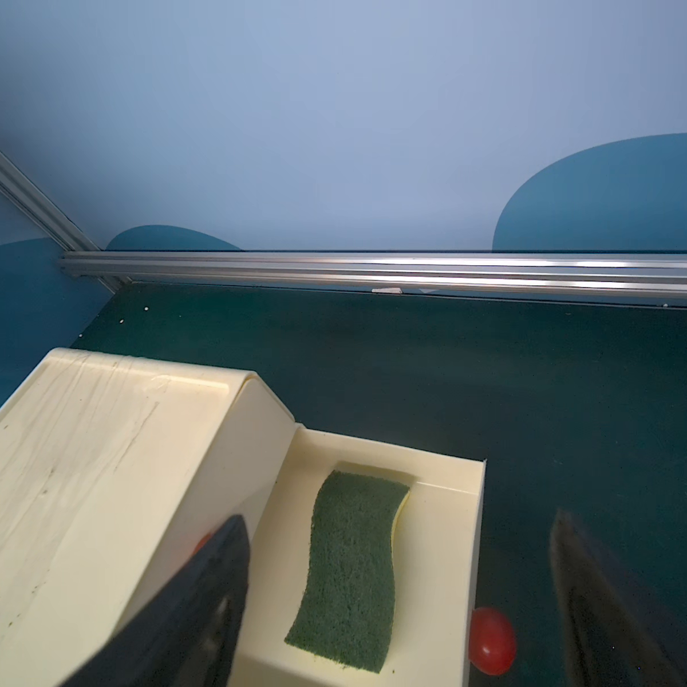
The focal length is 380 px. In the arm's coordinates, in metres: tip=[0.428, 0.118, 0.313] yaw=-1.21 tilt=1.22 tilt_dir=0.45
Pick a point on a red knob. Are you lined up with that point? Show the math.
Red knob: pixel (493, 639)
Spot straight below the gripper: (471, 640)
Error right in the image ≈ 0.014 m
Error up in the image ≈ 0.000 m
Image right, in the arm's axes = (cos(yaw), sin(yaw)) = (cos(-1.21), sin(-1.21)) = (0.353, -0.936)
Image up, in the arm's axes = (-sin(yaw), cos(yaw)) = (0.936, 0.353)
Move = error right * image right + error up * image up = 0.014 * (0.353, -0.936) + 0.000 * (0.936, 0.353) = (0.005, -0.013) m
New position = tip + move = (0.428, 0.118) + (0.005, -0.013) = (0.433, 0.105) m
Distance to move = sqrt(0.005^2 + (-0.013)^2) = 0.014 m
Lined up (within 0.02 m)? 0.014 < 0.02, so yes
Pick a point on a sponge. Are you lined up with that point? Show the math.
Sponge: pixel (353, 564)
Spot straight below the gripper: (471, 640)
Error right in the image ≈ -0.080 m
Error up in the image ≈ 0.043 m
Image right, in the arm's axes = (cos(yaw), sin(yaw)) = (cos(-1.21), sin(-1.21)) = (0.353, -0.936)
Image up, in the arm's axes = (-sin(yaw), cos(yaw)) = (0.936, 0.353)
Move = error right * image right + error up * image up = -0.080 * (0.353, -0.936) + 0.043 * (0.936, 0.353) = (0.012, 0.090) m
New position = tip + move = (0.428, 0.118) + (0.012, 0.090) = (0.440, 0.208) m
Distance to move = sqrt(0.012^2 + 0.090^2) = 0.091 m
Lined up (within 0.02 m)? 0.091 >= 0.02, so no
